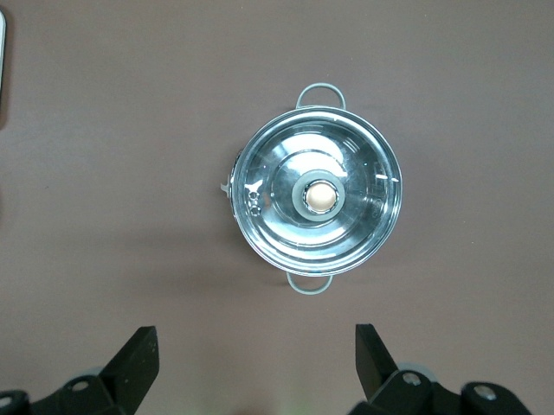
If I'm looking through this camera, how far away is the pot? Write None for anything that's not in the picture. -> About 430 mm.
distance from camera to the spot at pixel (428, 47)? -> About 575 mm.
